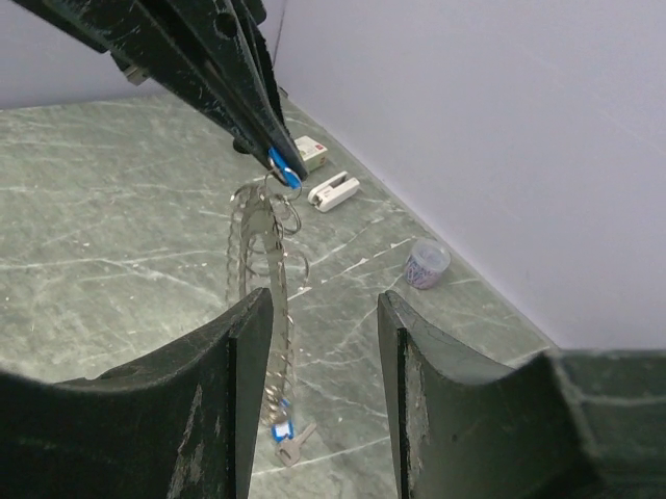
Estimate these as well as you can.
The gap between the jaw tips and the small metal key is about 0.334 metres.
